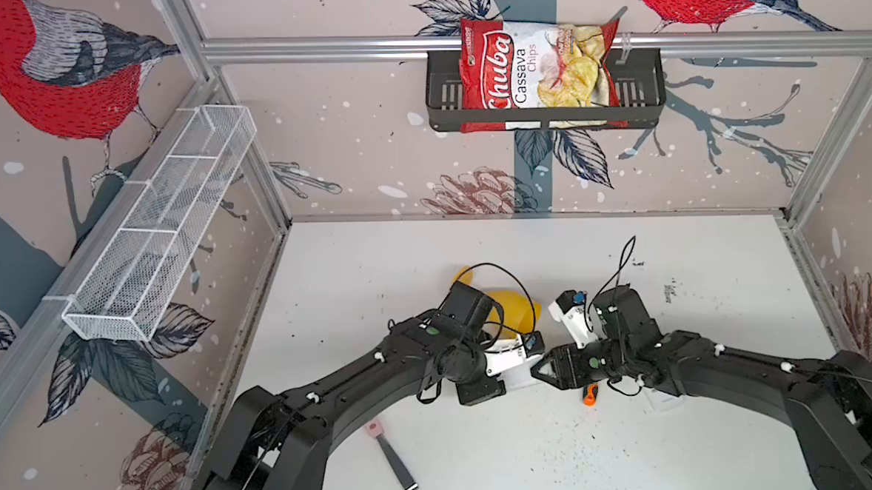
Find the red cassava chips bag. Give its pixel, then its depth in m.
(512, 72), 0.884 m
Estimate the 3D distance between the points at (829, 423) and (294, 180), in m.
1.103
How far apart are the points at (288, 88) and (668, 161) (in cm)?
79.5
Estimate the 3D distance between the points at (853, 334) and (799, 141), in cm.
41.1
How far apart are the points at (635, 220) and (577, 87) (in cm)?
45.1
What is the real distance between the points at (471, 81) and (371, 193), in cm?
45.0
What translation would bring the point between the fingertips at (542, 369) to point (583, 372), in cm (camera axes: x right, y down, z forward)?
5.8, -1.2, -8.5
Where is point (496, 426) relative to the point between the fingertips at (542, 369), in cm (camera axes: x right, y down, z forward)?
-7.7, 10.0, 1.5
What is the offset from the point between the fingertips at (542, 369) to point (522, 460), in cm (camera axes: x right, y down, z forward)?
-3.2, 14.6, -1.6
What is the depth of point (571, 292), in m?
0.851
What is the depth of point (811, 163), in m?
1.173
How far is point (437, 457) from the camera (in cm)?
88.8
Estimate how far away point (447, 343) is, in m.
0.652
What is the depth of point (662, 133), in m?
1.129
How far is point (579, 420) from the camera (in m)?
0.921
